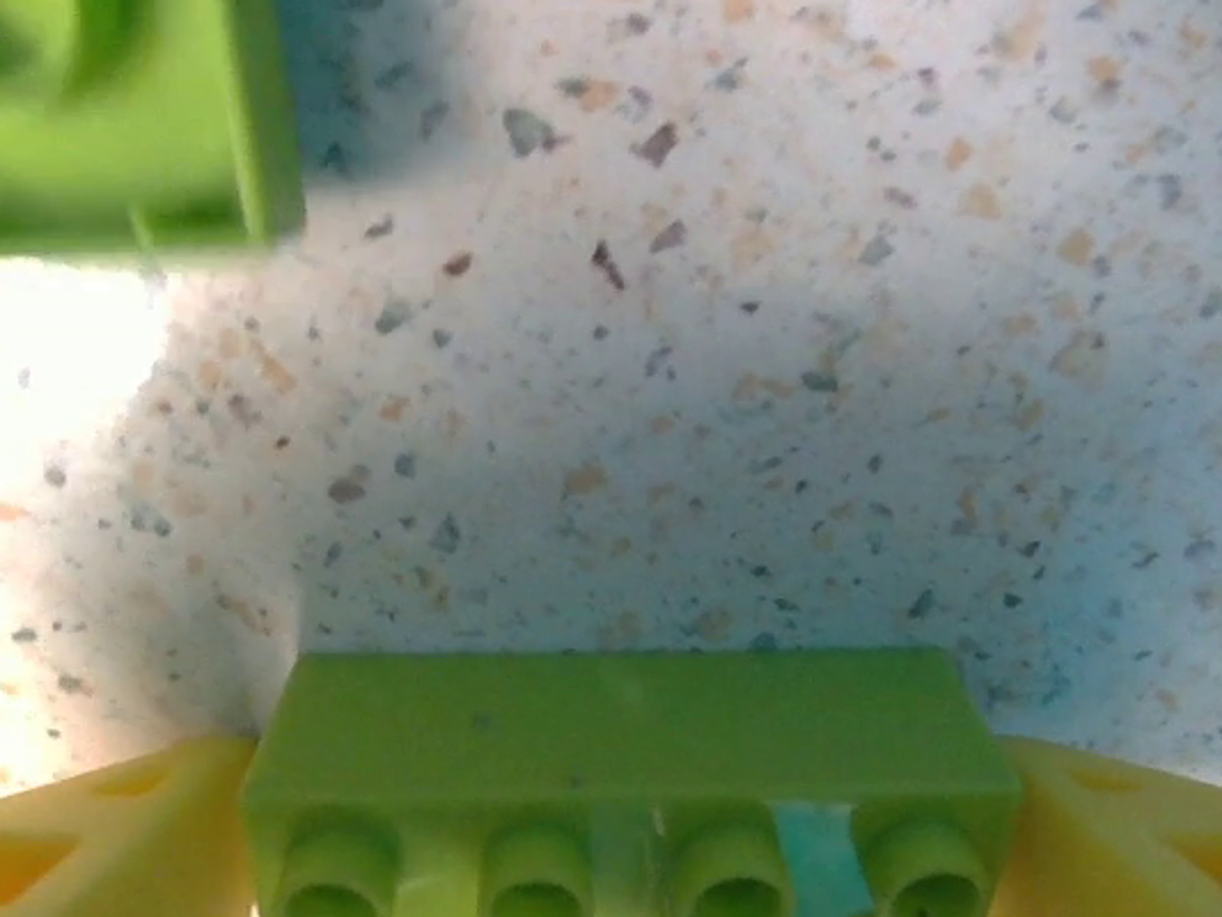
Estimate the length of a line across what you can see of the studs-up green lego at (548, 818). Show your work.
Real size ≈ 6.2 cm
Edges: (248, 818), (1012, 818)
Apparent size = 1012 - 248 = 764 px
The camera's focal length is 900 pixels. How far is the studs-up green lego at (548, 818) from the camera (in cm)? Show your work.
Distance = focal length * real size / apparent size = 900 * 6.2 / 764 = 7.3 cm
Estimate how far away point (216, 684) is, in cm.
8.9
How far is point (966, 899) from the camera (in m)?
0.074
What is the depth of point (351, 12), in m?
0.064
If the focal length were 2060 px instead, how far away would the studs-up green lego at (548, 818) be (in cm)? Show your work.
Distance = focal length * real size / apparent size = 2060 * 6.2 / 764 = 16.7 cm
